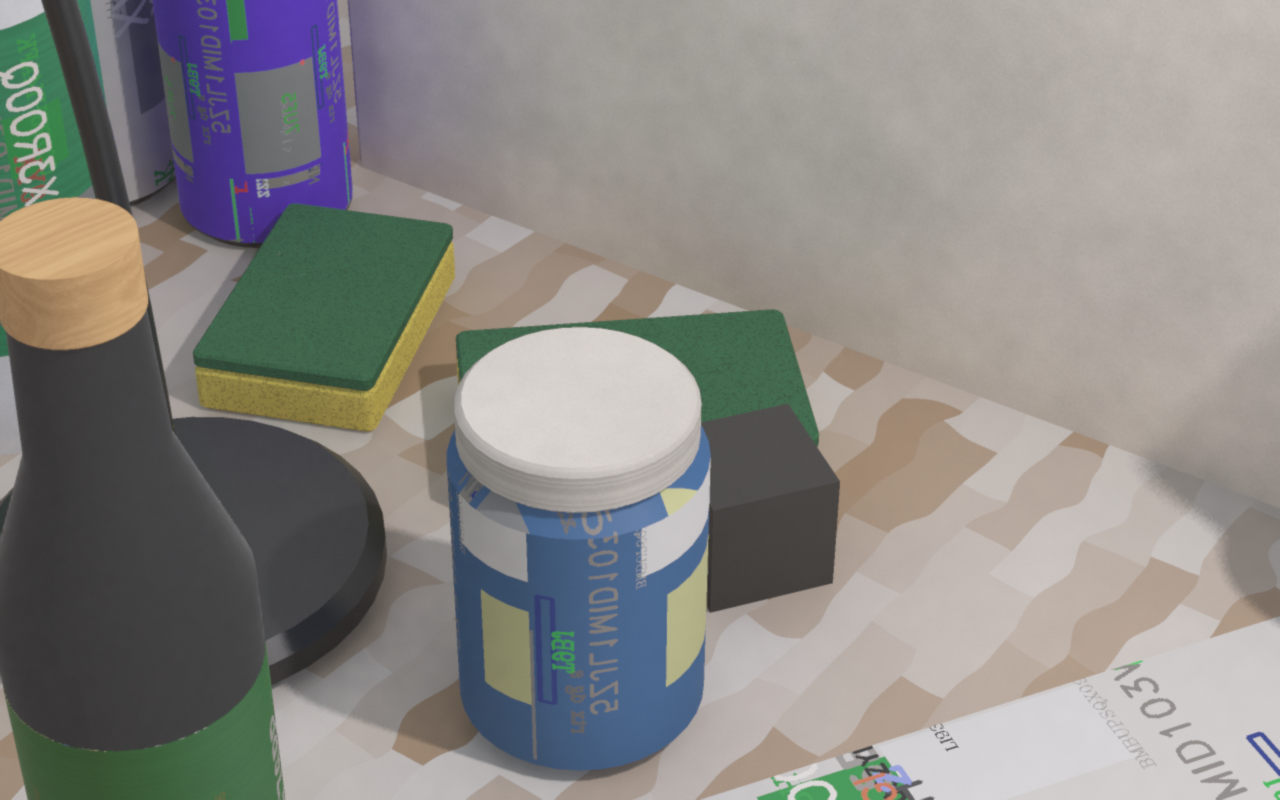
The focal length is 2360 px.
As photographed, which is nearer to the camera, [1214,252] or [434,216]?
[1214,252]

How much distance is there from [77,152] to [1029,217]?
0.30 metres

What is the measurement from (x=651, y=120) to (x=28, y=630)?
38.4 centimetres

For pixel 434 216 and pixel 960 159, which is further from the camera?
pixel 434 216

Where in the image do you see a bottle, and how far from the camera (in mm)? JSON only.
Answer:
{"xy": [117, 544], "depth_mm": 500}

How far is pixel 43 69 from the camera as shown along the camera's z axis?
0.72 meters

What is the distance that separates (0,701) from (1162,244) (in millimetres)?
382

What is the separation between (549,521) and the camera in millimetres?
617

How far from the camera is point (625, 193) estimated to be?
2.828 feet

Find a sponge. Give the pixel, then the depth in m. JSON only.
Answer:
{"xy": [326, 317], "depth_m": 0.812}

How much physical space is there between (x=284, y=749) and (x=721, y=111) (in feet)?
0.90

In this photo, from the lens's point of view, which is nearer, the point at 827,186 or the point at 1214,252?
the point at 1214,252

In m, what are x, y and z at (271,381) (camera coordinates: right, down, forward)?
(-0.124, -0.006, 0.795)

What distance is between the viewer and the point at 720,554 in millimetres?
716

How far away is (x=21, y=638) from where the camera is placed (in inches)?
20.14

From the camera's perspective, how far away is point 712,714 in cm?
69.4

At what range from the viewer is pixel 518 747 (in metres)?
0.67

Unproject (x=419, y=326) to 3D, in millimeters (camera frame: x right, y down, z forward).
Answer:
(-78, -26, 833)

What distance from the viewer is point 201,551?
0.51 metres
